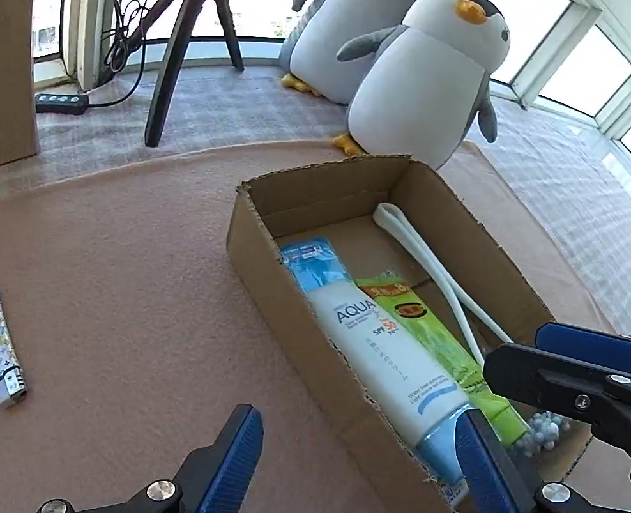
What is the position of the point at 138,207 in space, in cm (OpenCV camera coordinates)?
(-14.5, -4.3, 29.9)

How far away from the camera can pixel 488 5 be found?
312 millimetres

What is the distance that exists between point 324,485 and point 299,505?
20 mm

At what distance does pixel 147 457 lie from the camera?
0.191 metres

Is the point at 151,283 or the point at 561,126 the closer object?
the point at 151,283

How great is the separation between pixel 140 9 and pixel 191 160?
194 millimetres

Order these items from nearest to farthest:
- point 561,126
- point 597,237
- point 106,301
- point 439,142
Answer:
point 106,301, point 439,142, point 597,237, point 561,126

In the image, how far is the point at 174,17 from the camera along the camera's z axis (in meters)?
0.413

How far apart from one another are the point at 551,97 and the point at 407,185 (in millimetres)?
1044

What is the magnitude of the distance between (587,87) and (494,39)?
3.698ft

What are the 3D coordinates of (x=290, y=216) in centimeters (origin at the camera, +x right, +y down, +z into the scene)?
(-2.0, -3.1, 30.5)

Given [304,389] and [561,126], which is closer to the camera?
[304,389]

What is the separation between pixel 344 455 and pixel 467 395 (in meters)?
0.087

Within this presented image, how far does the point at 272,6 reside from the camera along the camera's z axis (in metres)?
0.477

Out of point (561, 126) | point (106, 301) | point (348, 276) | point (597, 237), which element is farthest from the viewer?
point (561, 126)

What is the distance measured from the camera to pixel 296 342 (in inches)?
9.28

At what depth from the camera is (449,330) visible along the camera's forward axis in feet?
0.970

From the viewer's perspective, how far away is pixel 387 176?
1.126ft

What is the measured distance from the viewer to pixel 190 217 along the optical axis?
1.014 feet

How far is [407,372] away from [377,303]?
0.262 ft

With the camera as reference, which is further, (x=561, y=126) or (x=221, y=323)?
(x=561, y=126)

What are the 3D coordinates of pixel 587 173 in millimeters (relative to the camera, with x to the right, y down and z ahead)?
(648, -226, 781)

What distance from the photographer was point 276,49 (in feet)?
1.722
